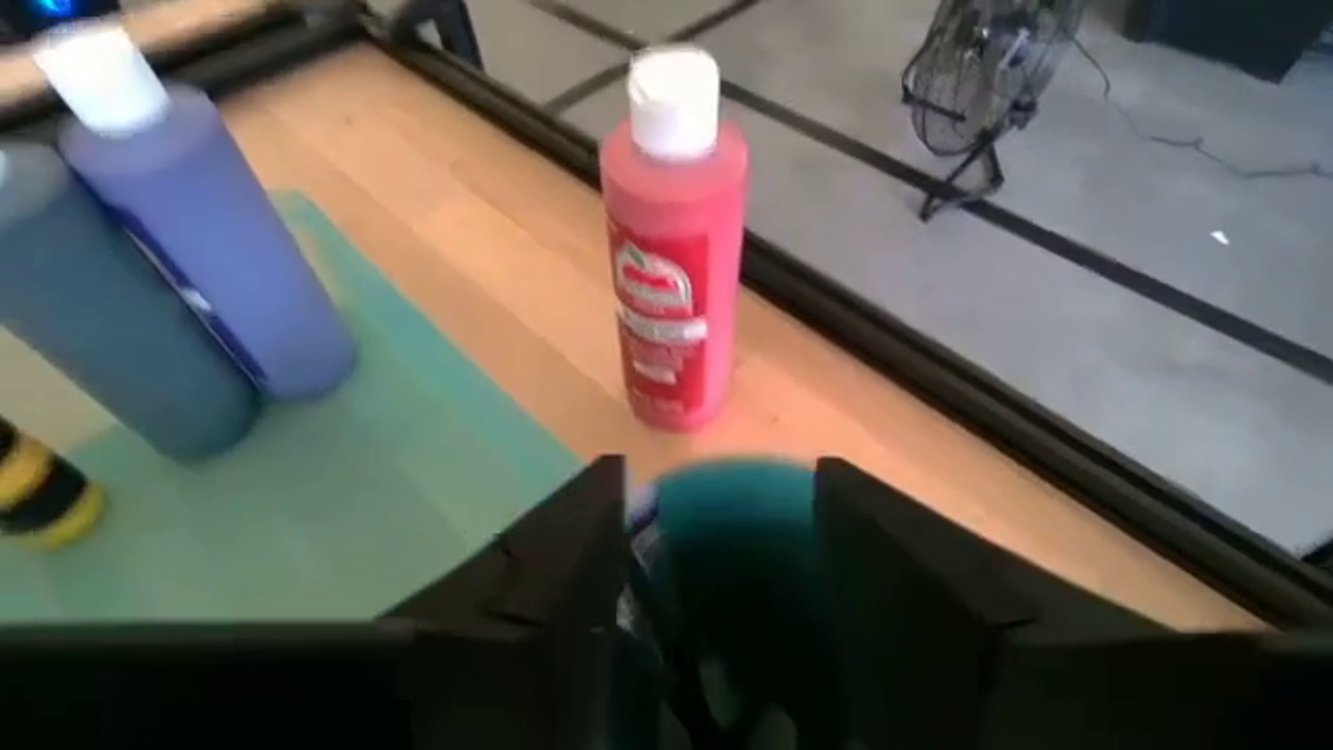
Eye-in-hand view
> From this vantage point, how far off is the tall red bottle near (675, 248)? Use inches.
~8.8in
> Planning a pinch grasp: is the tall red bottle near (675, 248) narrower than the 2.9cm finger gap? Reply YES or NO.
NO
